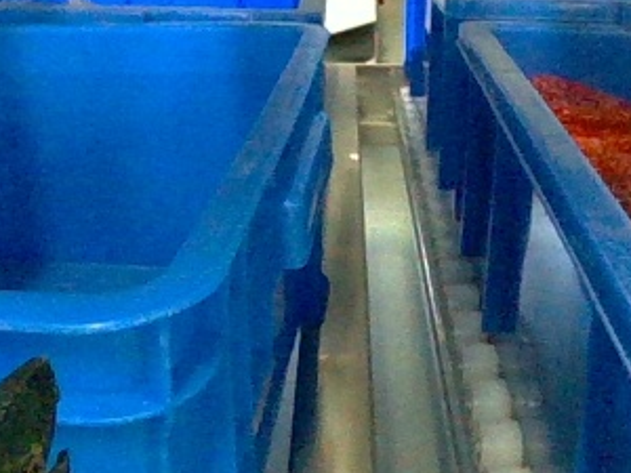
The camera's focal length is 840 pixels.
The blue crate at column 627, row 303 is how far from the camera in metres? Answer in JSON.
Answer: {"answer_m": 0.224}
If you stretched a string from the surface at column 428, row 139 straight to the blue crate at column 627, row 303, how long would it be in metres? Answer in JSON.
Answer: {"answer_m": 0.565}
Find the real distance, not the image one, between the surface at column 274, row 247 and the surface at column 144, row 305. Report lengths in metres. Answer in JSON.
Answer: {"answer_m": 0.109}
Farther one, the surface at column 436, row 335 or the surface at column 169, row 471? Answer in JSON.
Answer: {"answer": "surface at column 436, row 335"}
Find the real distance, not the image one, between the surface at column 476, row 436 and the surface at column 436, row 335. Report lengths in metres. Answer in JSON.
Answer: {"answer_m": 0.110}
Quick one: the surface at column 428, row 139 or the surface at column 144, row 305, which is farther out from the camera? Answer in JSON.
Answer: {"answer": "surface at column 428, row 139"}
